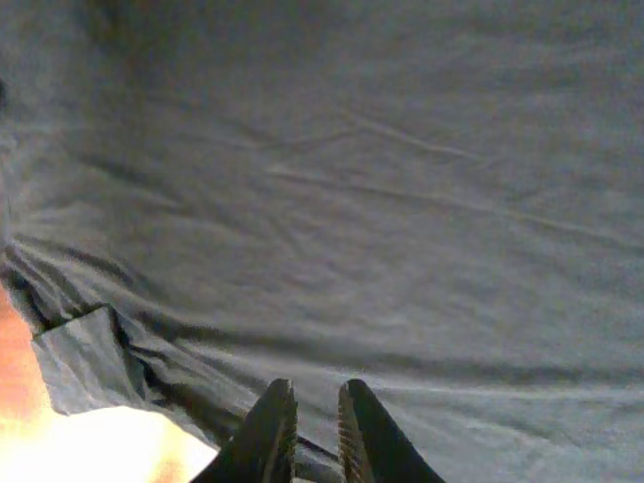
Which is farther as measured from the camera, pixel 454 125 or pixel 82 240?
pixel 82 240

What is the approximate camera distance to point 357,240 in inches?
10.63

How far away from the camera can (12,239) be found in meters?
0.486

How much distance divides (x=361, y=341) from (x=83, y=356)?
35.4 cm

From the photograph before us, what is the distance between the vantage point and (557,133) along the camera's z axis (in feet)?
0.664

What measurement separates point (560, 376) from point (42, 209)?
18.63 inches

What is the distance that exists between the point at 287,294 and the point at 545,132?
18.9 centimetres

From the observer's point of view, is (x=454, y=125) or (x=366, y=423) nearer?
(x=366, y=423)

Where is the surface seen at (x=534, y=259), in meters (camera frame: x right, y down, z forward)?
(0.109, 0.009, 0.223)

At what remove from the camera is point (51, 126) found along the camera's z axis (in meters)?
0.390

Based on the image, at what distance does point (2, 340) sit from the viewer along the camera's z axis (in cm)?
58.4

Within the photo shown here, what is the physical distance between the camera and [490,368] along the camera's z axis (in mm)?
252

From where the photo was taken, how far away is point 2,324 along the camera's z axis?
1.868 feet

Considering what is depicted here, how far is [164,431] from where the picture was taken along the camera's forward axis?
1.463ft

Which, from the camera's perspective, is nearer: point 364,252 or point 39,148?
point 364,252

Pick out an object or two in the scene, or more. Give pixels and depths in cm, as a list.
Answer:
- shirt (401, 201): 24.9 cm

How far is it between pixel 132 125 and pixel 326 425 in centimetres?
27.7

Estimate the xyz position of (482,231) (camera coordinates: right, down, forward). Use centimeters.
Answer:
(8.5, -0.5, 23.2)
